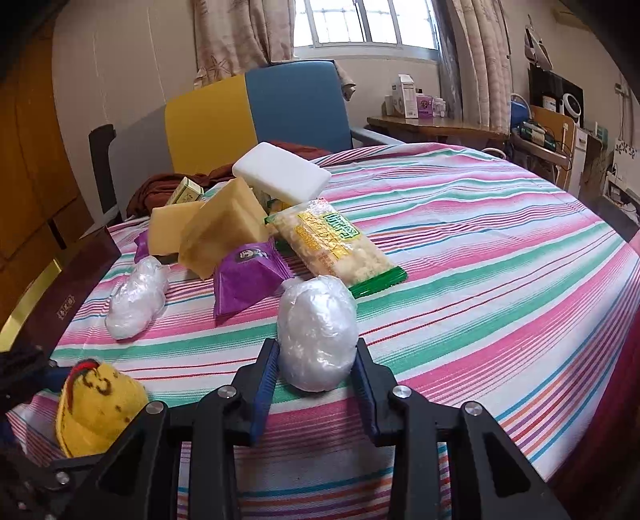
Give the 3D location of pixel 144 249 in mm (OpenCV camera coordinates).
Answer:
(-214, -38, 255)

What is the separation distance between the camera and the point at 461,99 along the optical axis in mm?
959

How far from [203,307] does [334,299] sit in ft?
0.393

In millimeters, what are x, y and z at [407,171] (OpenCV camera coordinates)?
(155, -179, 357)

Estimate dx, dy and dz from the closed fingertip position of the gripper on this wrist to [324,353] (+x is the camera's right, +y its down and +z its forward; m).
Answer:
(0.003, -0.007, -0.035)

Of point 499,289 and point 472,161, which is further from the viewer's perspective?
point 472,161

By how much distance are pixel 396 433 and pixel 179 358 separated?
14.2cm

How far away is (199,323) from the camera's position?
16.8cm

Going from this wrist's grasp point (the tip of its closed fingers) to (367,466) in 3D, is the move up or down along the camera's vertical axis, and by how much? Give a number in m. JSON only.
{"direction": "down", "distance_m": 0.046}

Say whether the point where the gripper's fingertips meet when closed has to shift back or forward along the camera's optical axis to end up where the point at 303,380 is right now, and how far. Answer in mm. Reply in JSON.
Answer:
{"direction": "back", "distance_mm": 32}

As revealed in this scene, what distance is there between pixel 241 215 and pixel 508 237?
0.257 meters

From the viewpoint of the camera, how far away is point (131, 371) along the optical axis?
0.443ft

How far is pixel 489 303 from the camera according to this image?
13.8 cm

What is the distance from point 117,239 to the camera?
1.189ft

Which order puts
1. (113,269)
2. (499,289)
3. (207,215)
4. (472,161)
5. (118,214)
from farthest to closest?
(118,214) → (472,161) → (113,269) → (207,215) → (499,289)

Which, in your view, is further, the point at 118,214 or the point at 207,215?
the point at 118,214

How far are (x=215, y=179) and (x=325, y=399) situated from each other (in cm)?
43.4

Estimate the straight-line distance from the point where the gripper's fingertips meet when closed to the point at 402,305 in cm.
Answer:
6.4

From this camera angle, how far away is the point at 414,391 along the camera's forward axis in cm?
7.9

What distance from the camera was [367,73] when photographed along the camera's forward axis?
3.113 ft

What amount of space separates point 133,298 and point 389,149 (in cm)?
48.3

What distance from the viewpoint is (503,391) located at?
9.2cm

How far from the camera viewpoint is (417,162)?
394 mm

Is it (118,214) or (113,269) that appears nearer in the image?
(113,269)

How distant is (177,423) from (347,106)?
1.414m

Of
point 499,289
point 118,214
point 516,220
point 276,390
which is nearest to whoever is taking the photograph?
point 276,390

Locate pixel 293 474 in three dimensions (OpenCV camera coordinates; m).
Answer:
(-0.010, 0.088, 0.085)
